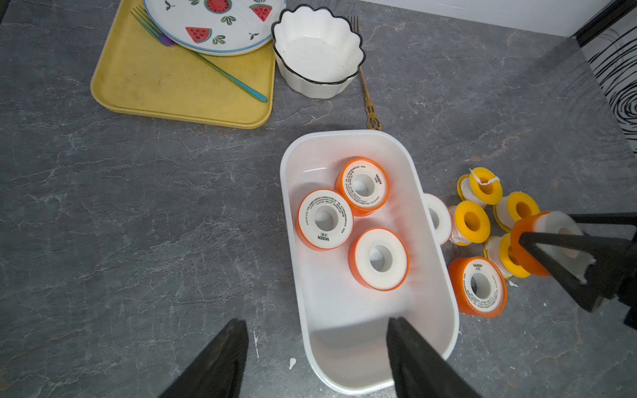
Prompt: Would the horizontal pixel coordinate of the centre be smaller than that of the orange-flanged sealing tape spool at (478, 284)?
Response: Yes.

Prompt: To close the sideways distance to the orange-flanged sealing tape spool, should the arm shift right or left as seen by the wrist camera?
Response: Right.

